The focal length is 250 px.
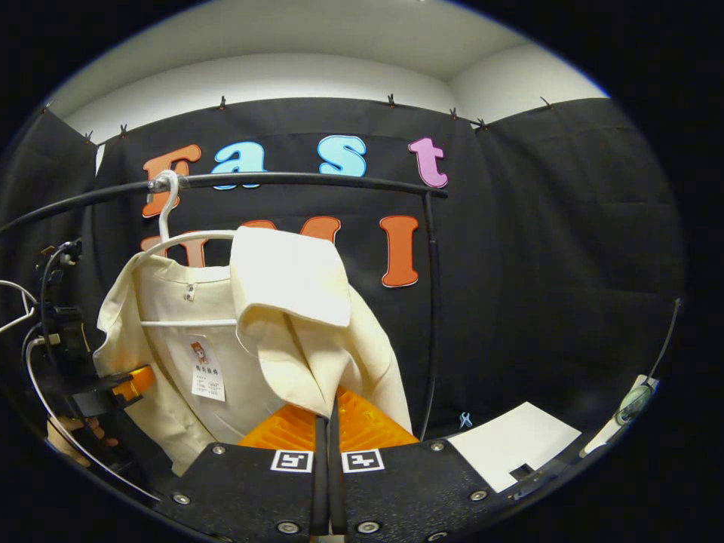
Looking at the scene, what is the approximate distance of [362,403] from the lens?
0.364 ft

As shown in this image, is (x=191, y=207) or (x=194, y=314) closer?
(x=194, y=314)

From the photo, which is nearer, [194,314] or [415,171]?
[194,314]

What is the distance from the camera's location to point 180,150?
2.318 ft

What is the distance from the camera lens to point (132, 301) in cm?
19.2

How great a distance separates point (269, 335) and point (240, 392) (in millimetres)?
151

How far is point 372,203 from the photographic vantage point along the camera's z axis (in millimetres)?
949

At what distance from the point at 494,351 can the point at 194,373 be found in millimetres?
1427

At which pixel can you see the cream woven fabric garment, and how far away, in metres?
(194, 355), 0.204 metres

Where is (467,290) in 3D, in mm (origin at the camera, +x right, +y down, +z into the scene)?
(521, 102, 1095)

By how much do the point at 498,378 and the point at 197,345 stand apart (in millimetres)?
1623

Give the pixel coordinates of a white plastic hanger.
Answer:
[171, 240]

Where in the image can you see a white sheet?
[510, 444]

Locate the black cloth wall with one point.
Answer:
[556,263]

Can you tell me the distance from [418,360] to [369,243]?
0.671 m

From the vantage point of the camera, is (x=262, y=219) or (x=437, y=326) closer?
(x=437, y=326)

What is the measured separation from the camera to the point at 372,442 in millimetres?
75

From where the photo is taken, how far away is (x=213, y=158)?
2.499ft

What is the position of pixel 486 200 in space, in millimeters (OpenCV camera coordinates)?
(675, -422, 1098)

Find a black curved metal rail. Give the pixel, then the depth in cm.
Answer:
(291, 179), 27.9 cm

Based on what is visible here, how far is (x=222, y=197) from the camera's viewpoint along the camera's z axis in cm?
78.0

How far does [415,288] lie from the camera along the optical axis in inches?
40.37
